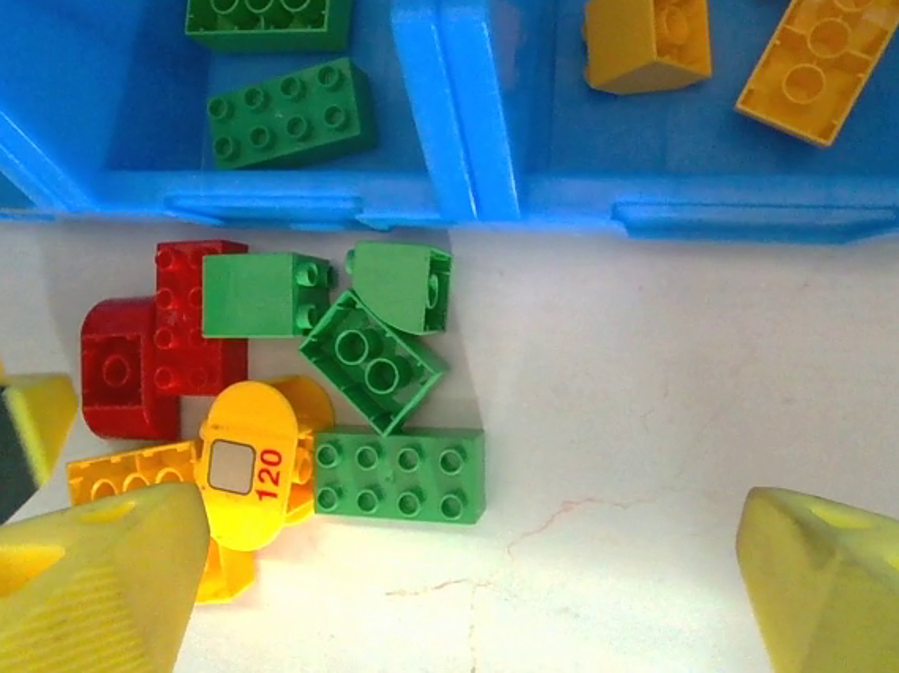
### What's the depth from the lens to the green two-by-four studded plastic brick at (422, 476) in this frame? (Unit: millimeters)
About 226 mm

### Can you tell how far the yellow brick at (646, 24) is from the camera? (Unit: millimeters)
About 200 mm

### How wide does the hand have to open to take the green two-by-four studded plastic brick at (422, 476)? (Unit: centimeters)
About 3.0 cm

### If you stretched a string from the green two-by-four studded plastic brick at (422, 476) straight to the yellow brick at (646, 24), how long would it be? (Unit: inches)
About 6.8 in

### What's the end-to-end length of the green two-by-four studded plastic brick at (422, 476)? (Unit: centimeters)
About 6.4 cm

